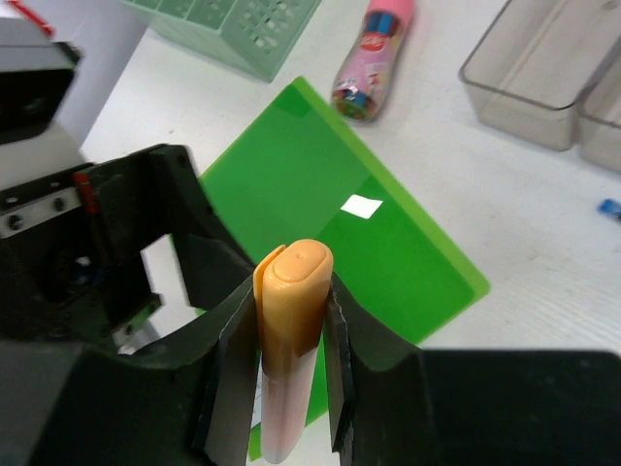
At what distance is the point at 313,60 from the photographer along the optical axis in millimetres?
434

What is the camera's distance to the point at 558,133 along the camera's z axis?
0.252 m

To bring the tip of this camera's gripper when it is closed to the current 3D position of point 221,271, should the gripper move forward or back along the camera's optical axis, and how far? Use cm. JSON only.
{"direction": "forward", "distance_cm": 6.9}

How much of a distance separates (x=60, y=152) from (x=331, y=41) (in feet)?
1.132

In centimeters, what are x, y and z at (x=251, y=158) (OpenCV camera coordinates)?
(-6.9, -9.3, 44.4)

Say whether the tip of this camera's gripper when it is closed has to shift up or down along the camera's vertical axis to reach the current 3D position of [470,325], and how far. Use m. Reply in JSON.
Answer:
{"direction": "down", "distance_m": 0.046}

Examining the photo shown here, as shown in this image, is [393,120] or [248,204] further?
[248,204]

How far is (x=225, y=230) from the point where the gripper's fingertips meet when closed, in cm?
8.4

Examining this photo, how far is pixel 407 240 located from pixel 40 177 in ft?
0.824

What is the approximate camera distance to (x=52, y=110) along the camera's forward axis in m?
0.158

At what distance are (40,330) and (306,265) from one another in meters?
0.099

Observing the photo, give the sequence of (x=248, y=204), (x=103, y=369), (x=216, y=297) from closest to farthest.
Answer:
1. (x=103, y=369)
2. (x=216, y=297)
3. (x=248, y=204)

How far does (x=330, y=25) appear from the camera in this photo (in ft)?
1.424

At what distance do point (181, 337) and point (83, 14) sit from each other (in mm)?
786

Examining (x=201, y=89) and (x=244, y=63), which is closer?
(x=244, y=63)

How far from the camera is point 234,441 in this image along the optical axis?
0.282ft

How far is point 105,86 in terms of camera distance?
0.719 metres

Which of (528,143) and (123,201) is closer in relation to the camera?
(123,201)

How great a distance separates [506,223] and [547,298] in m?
0.059

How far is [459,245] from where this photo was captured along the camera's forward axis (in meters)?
0.292

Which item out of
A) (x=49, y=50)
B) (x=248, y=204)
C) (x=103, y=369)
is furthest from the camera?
(x=248, y=204)

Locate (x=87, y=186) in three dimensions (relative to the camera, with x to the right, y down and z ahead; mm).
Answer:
(-100, -23, 170)

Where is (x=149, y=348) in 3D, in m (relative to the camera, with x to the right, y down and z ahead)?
(-0.032, 0.022, 0.075)

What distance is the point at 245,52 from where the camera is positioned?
0.422 meters

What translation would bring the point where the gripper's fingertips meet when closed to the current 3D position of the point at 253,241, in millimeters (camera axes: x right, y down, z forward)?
(-55, -14, 258)

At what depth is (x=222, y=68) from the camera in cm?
52.7

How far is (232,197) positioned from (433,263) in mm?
247
